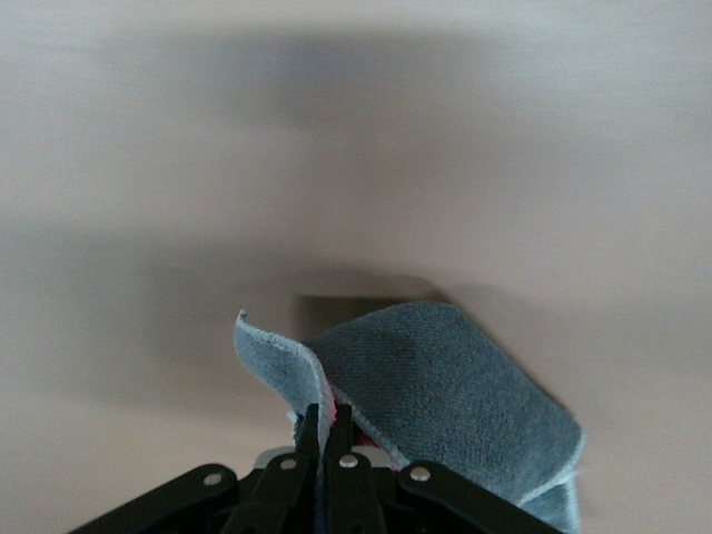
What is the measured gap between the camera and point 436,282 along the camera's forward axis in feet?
0.694

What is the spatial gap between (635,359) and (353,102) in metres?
0.184

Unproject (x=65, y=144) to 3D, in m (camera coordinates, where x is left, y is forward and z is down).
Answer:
(0.147, 0.213, -0.062)

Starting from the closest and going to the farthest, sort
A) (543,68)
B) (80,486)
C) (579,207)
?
1. (543,68)
2. (579,207)
3. (80,486)

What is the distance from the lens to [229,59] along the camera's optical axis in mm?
184

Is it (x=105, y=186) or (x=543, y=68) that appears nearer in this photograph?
(x=543, y=68)

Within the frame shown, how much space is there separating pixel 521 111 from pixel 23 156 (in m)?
0.243

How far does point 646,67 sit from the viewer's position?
16.0 centimetres

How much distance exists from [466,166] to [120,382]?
251 millimetres

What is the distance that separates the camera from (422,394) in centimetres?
17.8

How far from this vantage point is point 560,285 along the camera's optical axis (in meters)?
0.202

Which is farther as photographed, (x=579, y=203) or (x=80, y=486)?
(x=80, y=486)

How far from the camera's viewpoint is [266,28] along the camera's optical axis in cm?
17.6

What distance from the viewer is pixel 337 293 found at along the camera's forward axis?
223 millimetres

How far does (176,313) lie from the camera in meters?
0.246

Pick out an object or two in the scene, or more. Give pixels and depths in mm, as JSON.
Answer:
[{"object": "cloth", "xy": [446, 383], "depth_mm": 187}]

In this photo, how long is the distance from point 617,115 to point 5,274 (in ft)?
1.092

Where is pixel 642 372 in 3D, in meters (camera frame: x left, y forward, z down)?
(-0.142, 0.214, 0.052)
